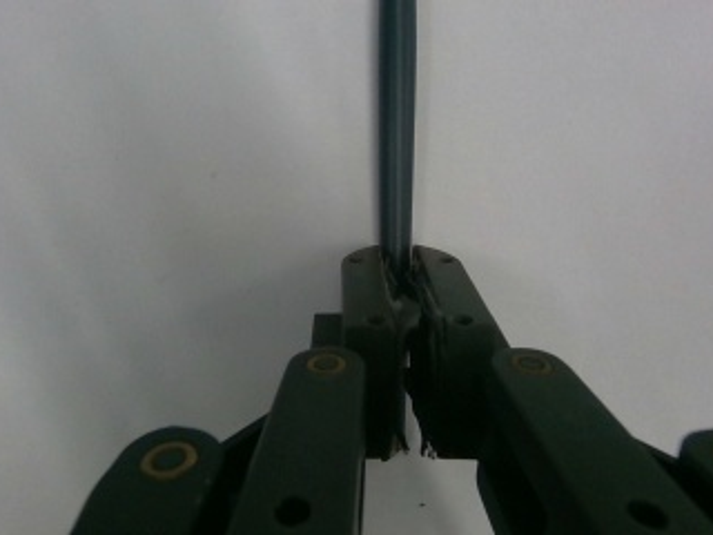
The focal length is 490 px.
Query: How far does the spot at 395,123 lie from the point of view of this shot (inches)?
Result: The spot at 395,123 has a depth from the camera of 4.2 inches.
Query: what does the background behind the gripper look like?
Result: it's a plain, pale whitish-grey surface.
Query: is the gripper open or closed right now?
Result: it's closed, with its fingertips pinched around the rod.
Query: Camera-to-spot at pixel 30,395 range (inches)?
Result: The spot at pixel 30,395 has a depth from the camera of 4.2 inches.
Query: What's the camera's distance to the spot at pixel 602,114 (inches)?
Result: The camera is separated from the spot at pixel 602,114 by 4.3 inches.
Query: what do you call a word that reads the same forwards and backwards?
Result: a palindrome
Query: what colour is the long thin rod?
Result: dark blue-grey
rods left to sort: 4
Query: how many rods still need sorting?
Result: there are 4 rods left to sort.
